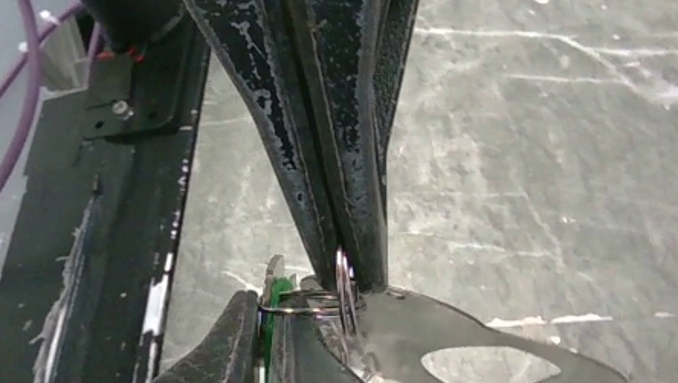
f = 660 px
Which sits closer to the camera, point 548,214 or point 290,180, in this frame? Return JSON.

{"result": "point 290,180"}

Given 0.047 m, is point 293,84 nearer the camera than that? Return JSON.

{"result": false}

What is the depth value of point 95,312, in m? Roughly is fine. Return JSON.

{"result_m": 0.36}

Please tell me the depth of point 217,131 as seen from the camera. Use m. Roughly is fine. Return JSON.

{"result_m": 0.41}

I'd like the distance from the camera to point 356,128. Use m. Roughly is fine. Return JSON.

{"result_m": 0.11}

